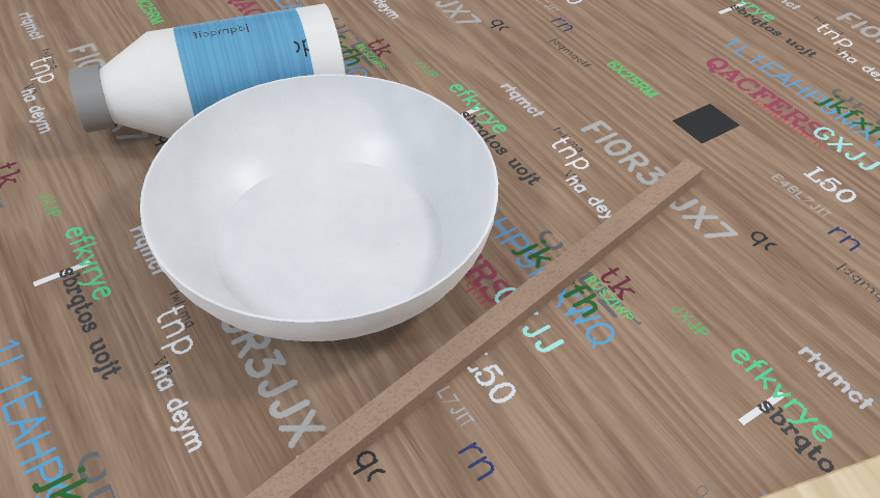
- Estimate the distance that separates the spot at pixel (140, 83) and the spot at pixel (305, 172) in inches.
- ~3.3in
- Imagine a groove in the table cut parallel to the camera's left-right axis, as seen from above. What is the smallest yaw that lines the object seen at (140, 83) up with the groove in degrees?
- ~19 deg
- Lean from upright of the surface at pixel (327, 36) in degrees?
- ~56 deg
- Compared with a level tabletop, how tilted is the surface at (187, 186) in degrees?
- ~56 deg
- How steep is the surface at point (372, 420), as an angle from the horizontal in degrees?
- ~0 deg
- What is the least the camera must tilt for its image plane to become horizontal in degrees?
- ~41 deg
